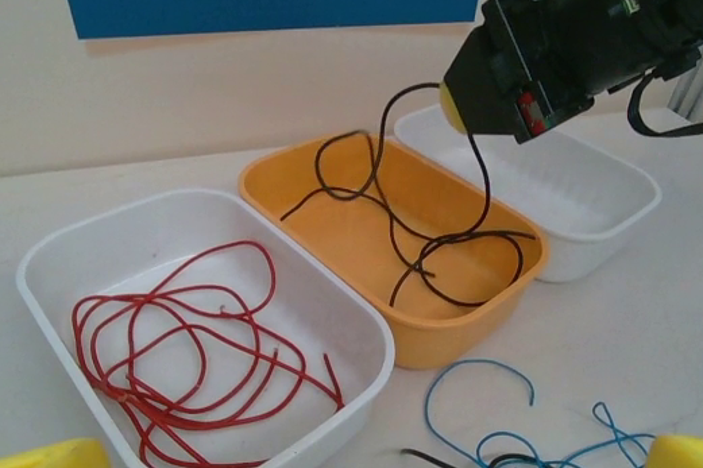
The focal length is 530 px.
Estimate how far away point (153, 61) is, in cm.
51.4
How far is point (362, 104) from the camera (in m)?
0.628
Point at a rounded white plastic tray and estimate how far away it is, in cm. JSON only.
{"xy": [119, 251], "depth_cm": 40.7}
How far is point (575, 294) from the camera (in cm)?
45.9
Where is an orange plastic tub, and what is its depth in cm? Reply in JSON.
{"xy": [435, 329], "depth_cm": 33.5}
